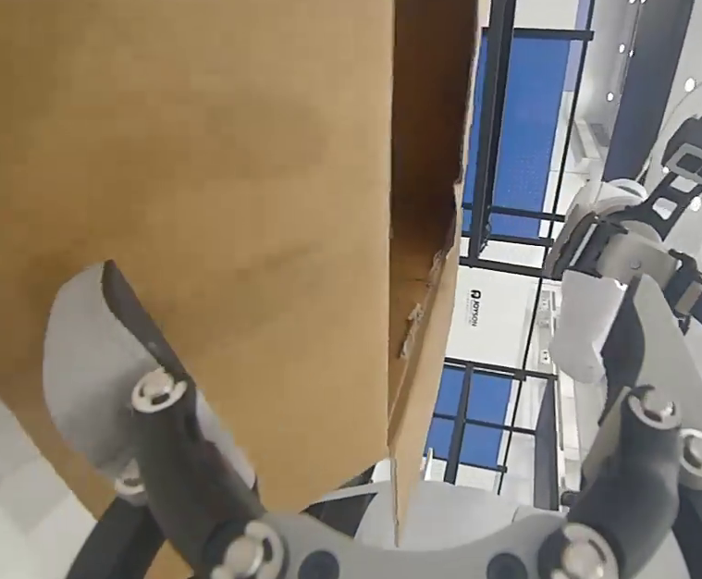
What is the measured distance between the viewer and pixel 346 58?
4.79 inches

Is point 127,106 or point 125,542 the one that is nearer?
point 125,542

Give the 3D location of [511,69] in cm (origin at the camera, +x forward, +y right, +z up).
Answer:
(268.0, 103.7, 143.3)

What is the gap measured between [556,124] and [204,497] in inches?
127.39

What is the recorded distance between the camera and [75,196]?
0.114m

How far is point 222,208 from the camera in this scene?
0.421ft

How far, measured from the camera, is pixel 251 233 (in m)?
0.136

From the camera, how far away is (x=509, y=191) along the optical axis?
3.164m

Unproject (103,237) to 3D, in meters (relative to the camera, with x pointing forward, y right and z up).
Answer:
(0.118, -0.062, 0.013)

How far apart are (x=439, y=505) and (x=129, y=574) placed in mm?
564

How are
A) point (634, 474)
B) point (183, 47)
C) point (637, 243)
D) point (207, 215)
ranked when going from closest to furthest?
1. point (634, 474)
2. point (183, 47)
3. point (207, 215)
4. point (637, 243)

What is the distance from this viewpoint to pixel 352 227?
0.489 ft

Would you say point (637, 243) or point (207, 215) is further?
point (637, 243)

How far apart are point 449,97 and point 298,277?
0.247 m

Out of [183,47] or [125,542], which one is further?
[183,47]

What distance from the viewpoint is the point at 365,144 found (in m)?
0.136

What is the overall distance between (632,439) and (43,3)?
0.145m

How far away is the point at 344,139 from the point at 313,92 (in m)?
0.016

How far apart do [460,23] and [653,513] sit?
1.016 feet

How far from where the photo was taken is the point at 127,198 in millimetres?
117

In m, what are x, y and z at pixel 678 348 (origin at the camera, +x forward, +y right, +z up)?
(0.088, 0.072, -0.013)

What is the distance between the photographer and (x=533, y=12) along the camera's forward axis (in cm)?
245.7

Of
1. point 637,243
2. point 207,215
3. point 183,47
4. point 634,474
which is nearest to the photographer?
point 634,474
